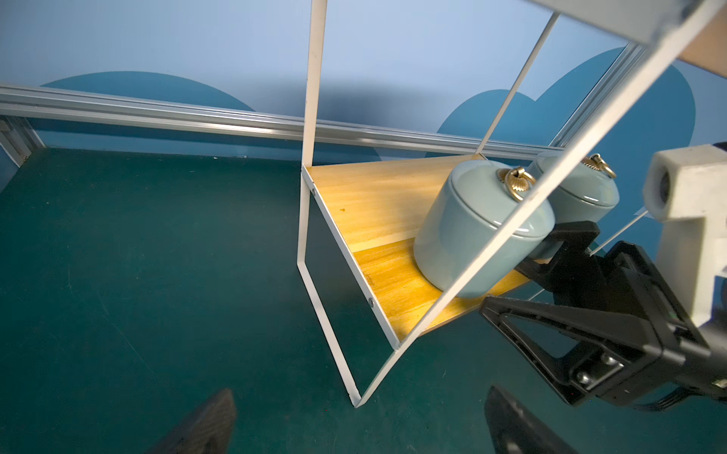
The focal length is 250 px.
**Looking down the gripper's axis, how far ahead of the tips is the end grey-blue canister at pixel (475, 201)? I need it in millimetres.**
90 millimetres

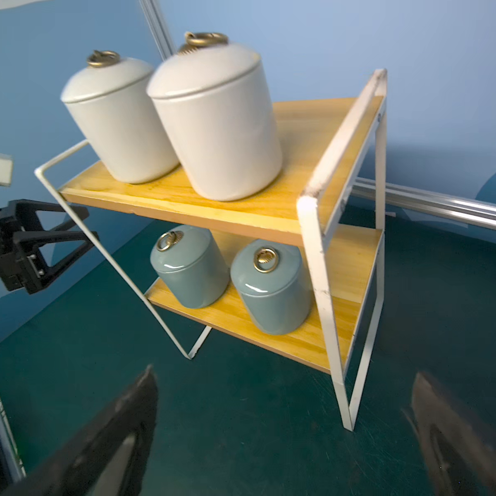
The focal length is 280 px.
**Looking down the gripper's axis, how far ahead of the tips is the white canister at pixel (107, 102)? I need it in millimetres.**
164 millimetres

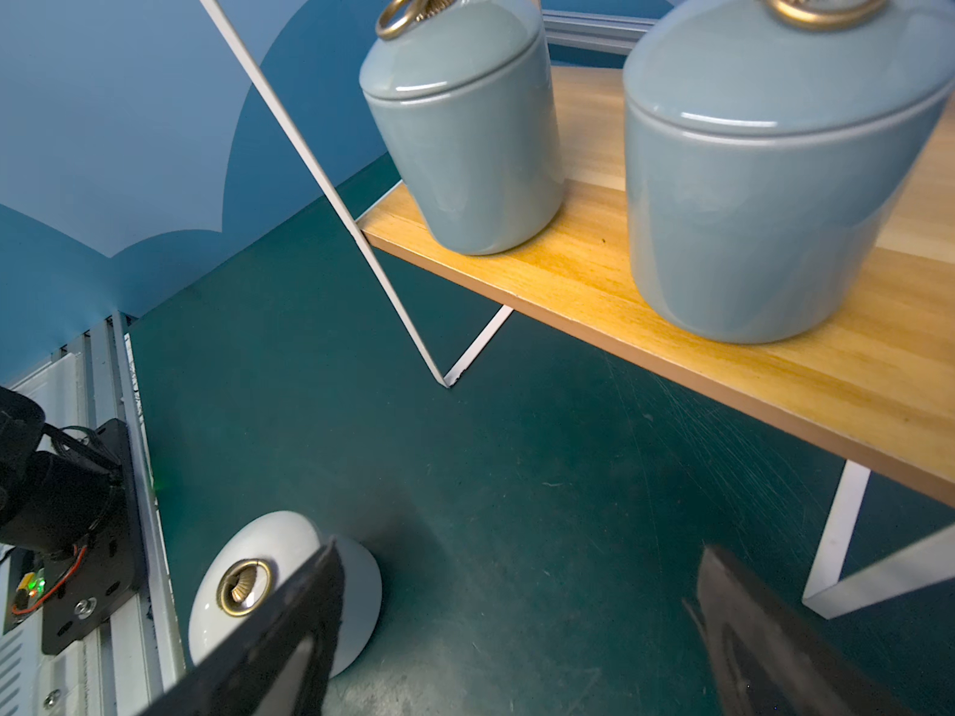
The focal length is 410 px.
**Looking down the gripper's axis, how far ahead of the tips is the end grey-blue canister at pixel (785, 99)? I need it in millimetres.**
39 millimetres

